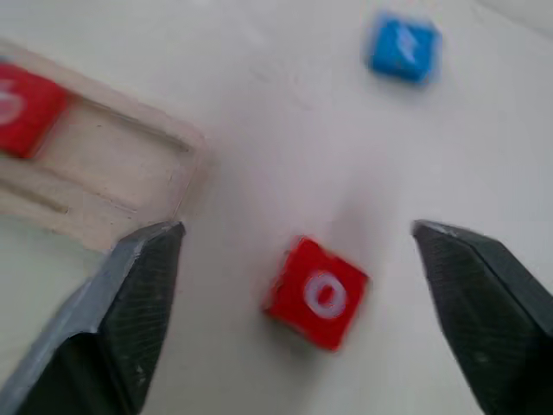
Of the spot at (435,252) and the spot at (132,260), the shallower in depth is the spot at (132,260).
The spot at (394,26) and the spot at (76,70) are 156 mm apart.
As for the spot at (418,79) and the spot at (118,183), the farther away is the spot at (418,79).
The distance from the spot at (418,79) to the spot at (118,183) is 152 mm.
